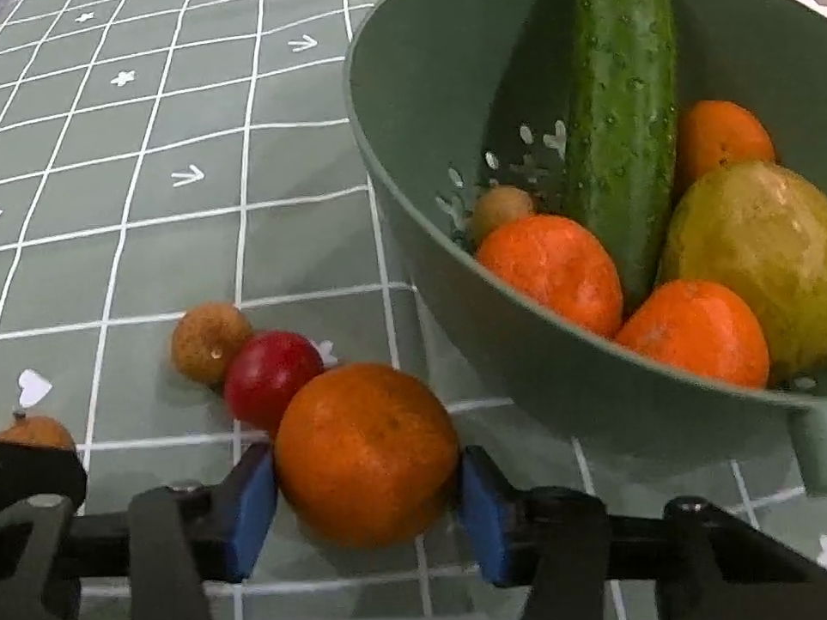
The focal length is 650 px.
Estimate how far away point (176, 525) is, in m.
0.08
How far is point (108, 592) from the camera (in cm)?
15.5
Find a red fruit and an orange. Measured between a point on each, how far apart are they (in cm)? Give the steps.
Red fruit: at (272, 379), depth ≈ 17.2 cm
Orange: at (367, 453), depth ≈ 12.7 cm
Offset across the image ≈ 2.8 cm
Depth offset = 17.2 - 12.7 = 4.5 cm
Distance = √(offset across the image² + depth offset²) = √(2.8² + 4.5²) = 5.3 cm
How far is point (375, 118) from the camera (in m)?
0.17
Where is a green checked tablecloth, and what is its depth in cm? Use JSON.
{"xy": [122, 142], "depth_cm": 27.5}
